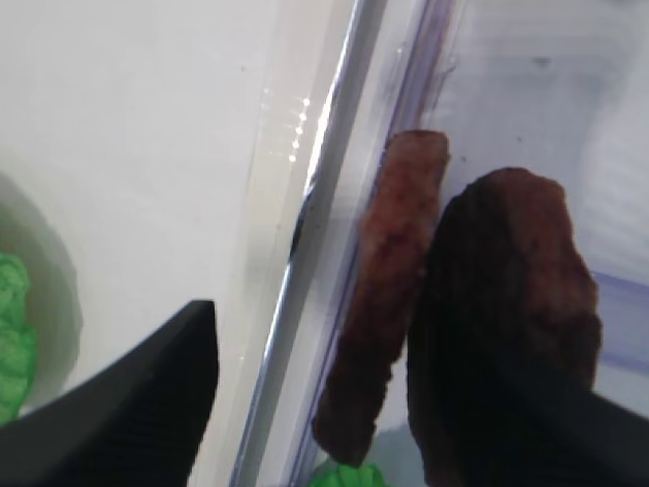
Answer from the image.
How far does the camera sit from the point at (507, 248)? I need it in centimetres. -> 11.4 cm
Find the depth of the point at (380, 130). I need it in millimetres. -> 184 mm
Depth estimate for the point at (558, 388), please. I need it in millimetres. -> 80 mm
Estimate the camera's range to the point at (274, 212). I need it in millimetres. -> 194 mm
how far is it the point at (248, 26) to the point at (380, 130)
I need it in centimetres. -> 6.0 cm
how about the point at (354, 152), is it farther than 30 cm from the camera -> No
